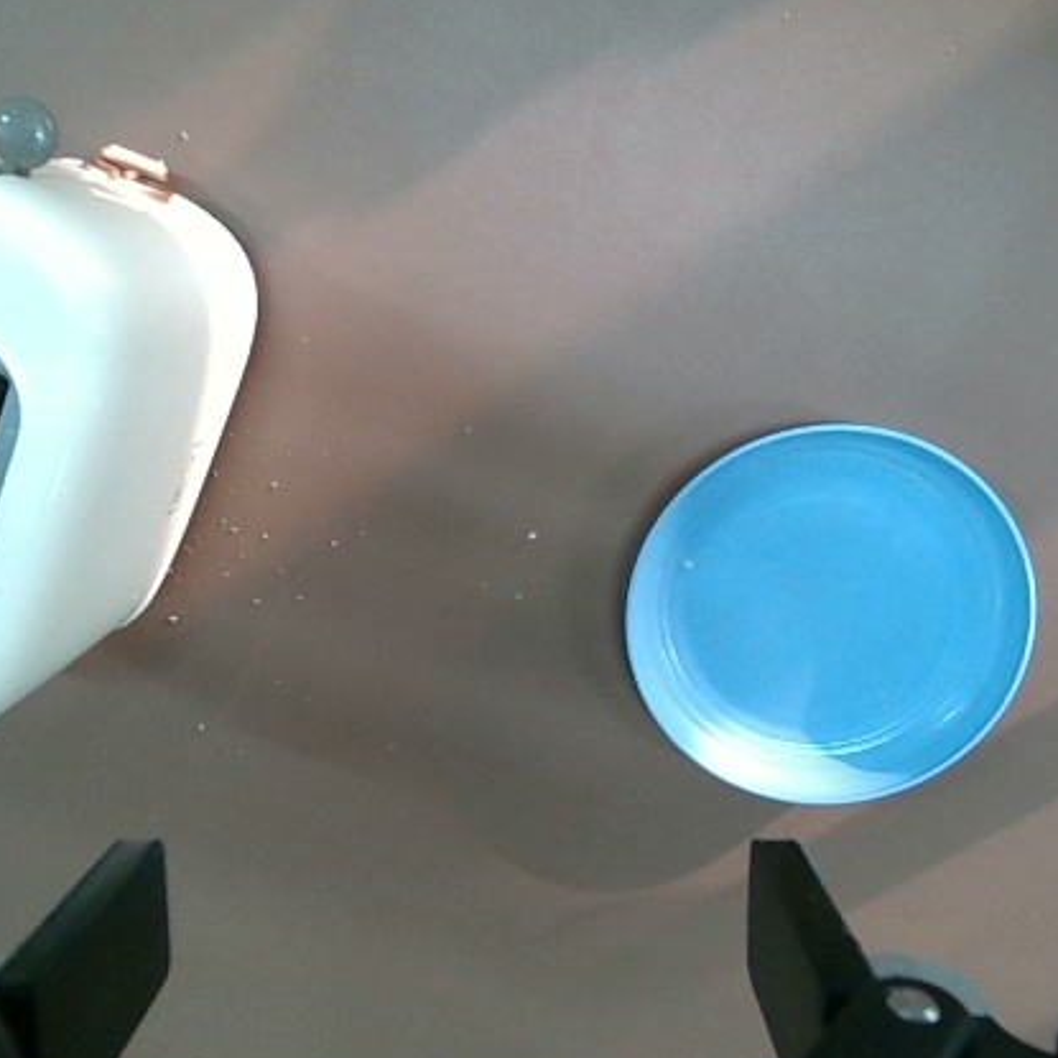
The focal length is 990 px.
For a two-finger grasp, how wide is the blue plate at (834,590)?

200 millimeters.

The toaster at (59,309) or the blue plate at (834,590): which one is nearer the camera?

The toaster.

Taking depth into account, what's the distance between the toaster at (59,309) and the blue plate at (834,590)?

376 millimeters.

